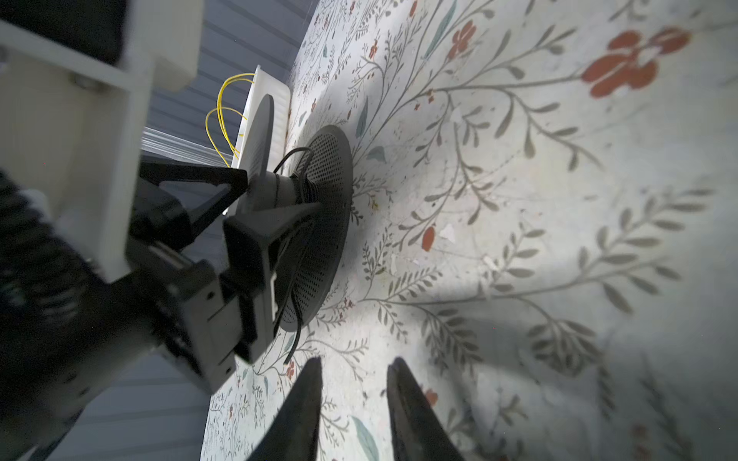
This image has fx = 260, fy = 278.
Prompt: What distance is the surface at (656, 45) from the camera at? Spell it out.
Response: Seven centimetres

Prompt: How far is the surface at (541, 75) from where the picture was taken? Spell it out.
Response: Nine centimetres

Prompt: distance the surface at (60, 297) and the surface at (469, 119)
Spell it out.
Response: Sixteen centimetres

Prompt: depth from camera for the surface at (348, 365)
Spell it out.
Response: Fifteen centimetres

Prompt: what's the real distance the surface at (140, 95) to the surface at (656, 45)
Spell it out.
Response: Fourteen centimetres

Prompt: The surface at (541, 75) is how far from the surface at (348, 365)? Spell it out.
Response: Sixteen centimetres

